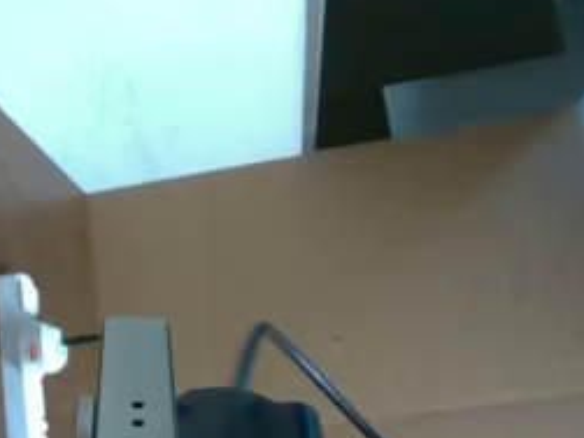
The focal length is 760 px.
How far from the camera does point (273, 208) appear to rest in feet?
3.93

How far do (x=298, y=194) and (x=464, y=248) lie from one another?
0.831 ft

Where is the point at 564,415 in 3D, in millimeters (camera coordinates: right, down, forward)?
(365, 271, 1112)

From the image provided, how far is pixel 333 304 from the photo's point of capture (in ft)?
3.80

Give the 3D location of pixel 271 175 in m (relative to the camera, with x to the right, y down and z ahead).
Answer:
(-0.038, -0.067, 1.211)

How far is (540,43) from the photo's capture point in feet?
4.01

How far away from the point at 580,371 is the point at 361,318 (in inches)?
11.85

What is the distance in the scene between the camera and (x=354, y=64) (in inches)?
44.85

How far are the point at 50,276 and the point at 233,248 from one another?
0.32 meters

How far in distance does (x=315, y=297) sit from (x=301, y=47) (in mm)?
424

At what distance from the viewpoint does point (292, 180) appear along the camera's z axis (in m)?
1.21

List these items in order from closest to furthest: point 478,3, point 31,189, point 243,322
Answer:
point 31,189
point 478,3
point 243,322

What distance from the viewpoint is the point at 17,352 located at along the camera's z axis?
73.7 centimetres

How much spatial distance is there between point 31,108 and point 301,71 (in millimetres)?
329

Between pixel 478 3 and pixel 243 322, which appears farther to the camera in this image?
pixel 243 322

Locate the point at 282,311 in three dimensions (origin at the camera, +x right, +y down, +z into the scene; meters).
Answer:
(-0.018, 0.139, 1.159)

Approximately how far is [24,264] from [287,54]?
0.39 meters

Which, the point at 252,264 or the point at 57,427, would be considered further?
the point at 252,264

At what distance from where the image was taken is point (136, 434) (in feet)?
0.29

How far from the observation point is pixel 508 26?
1.16 metres

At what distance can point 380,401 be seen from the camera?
1.12 metres

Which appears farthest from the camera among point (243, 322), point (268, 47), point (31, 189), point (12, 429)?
point (243, 322)

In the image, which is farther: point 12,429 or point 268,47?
point 268,47
